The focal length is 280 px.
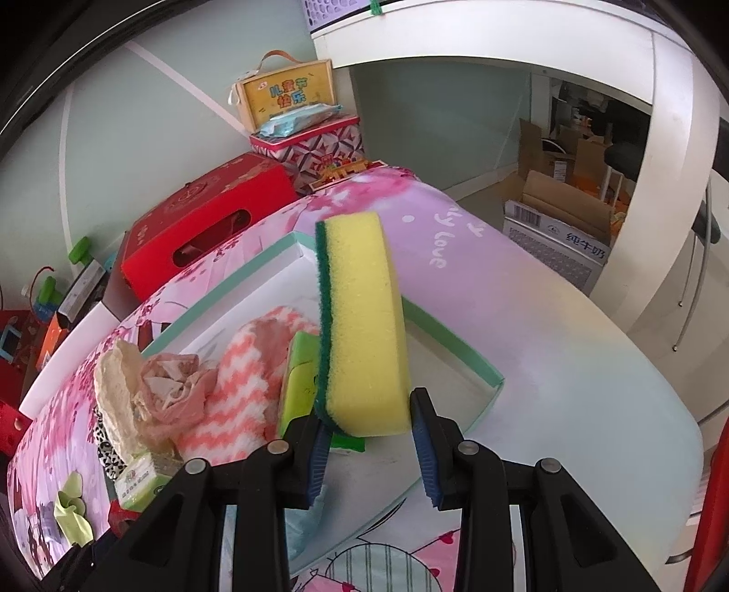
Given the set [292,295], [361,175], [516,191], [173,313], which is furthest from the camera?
[516,191]

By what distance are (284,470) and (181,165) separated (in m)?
0.707

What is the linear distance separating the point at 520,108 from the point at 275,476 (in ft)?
5.321

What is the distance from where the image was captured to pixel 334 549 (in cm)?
10.3

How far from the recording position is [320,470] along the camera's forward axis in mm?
81

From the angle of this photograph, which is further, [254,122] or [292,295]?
[254,122]

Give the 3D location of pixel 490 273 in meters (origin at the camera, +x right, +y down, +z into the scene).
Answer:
(0.106, -0.042, 0.227)

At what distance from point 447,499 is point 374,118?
35.61 inches

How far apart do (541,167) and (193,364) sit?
1.492 metres

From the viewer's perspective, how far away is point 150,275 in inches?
13.95

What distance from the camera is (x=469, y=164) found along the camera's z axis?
3.336 ft

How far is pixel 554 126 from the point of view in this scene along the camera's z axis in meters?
1.026

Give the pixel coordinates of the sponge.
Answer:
(361, 318)

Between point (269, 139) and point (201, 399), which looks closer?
point (201, 399)

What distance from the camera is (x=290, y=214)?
0.341m

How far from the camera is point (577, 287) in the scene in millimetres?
401

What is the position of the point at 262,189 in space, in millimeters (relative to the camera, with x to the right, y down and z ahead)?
(-180, -222, 411)

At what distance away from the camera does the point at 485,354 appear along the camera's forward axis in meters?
0.182
